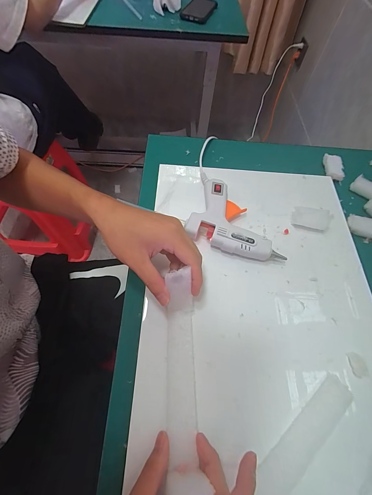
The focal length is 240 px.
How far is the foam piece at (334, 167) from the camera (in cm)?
43.0
